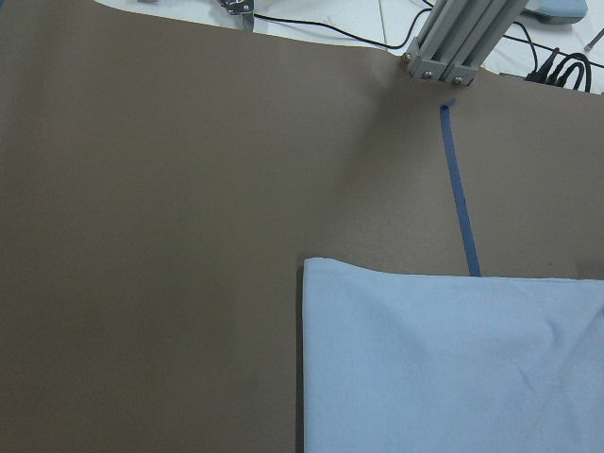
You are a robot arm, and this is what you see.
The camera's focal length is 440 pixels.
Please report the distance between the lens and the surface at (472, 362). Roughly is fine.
About 31cm.
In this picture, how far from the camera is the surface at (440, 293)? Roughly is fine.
Estimated at 33cm.
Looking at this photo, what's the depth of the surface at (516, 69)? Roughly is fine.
Close to 65cm.
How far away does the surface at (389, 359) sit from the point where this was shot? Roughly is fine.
Estimated at 30cm.
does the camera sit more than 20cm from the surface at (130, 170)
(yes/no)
Yes.
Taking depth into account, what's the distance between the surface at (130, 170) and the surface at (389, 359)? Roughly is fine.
Estimated: 23cm.
